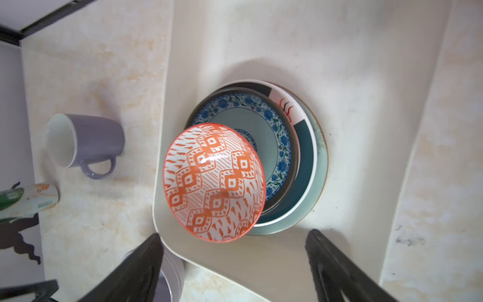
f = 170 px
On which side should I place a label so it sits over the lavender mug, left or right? Left.
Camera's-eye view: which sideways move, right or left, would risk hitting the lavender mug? Left.
